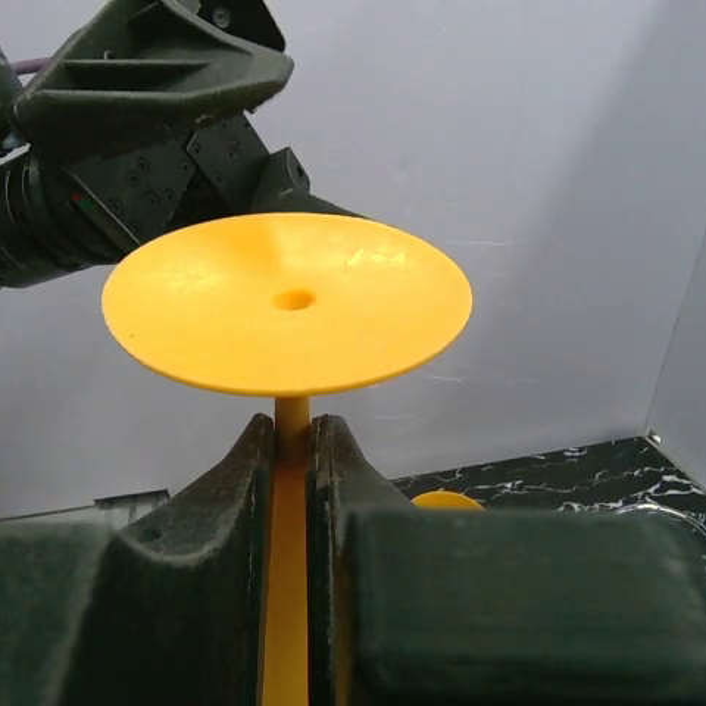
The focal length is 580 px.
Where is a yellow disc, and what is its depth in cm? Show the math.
Position in the image: (274, 305)
Edge pixels: (103, 305), (471, 305)
Size in pixels = 471 − 103 = 368 px
Physical size ≈ 7.2 cm
Distance = focal length × physical size / size in pixels = 580 × 7.2 / 368 = 11.3 cm
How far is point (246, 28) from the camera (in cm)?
25.8
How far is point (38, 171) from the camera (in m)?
0.235
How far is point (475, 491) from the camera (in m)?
0.786
